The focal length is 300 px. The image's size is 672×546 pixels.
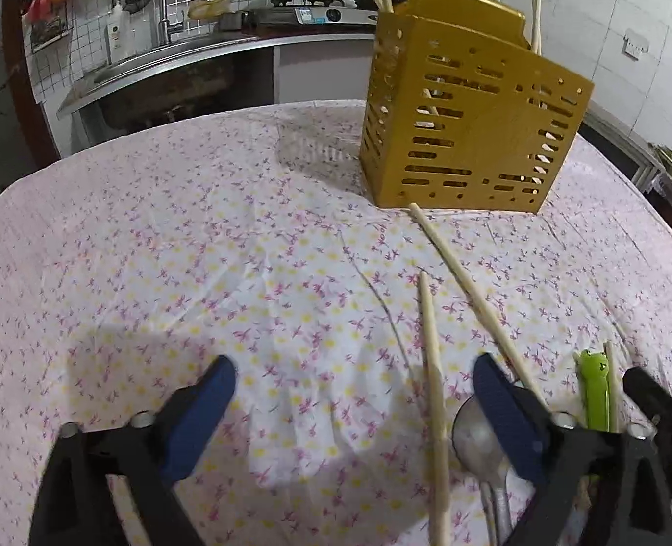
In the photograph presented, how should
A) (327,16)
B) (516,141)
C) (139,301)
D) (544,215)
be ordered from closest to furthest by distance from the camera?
(139,301) → (516,141) → (544,215) → (327,16)

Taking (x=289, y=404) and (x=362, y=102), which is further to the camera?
(x=362, y=102)

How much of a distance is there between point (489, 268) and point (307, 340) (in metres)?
0.121

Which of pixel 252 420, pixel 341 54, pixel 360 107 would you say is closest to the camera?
pixel 252 420

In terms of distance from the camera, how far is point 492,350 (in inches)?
5.52

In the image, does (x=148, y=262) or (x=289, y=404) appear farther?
(x=148, y=262)

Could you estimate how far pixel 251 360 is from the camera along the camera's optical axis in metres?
0.131

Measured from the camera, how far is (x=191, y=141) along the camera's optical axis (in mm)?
250

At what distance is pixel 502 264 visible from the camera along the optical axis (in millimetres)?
178

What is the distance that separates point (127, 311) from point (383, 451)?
149 mm

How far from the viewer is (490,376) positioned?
3.50 inches

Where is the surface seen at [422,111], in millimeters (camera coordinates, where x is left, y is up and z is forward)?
(-49, 93, 152)

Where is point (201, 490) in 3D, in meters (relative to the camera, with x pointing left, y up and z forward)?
(0.057, -0.090, 0.092)

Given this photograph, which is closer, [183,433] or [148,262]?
[183,433]

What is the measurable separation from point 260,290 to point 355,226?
0.235 ft

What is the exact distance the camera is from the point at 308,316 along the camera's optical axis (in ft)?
0.482

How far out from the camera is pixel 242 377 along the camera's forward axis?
12.6 cm

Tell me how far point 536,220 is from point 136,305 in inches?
11.62

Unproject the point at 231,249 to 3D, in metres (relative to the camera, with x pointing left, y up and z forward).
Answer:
(0.061, 0.014, 0.170)

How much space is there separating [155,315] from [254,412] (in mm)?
75

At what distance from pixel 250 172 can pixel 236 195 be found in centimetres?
2.9

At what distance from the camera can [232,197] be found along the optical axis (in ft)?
0.654

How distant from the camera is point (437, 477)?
101 millimetres
